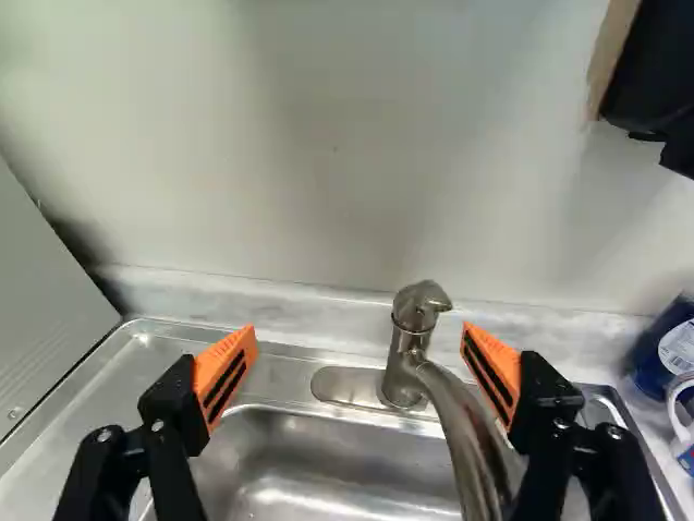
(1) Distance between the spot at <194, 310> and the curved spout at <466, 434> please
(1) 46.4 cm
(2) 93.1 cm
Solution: 1
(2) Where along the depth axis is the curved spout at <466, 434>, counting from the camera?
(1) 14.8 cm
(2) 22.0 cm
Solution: 1
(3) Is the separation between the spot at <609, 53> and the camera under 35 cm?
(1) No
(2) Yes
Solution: 2
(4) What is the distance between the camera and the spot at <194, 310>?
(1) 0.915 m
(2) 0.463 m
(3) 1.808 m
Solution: 2
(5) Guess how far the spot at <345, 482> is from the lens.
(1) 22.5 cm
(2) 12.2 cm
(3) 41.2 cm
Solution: 3
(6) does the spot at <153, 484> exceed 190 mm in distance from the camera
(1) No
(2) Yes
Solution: 1
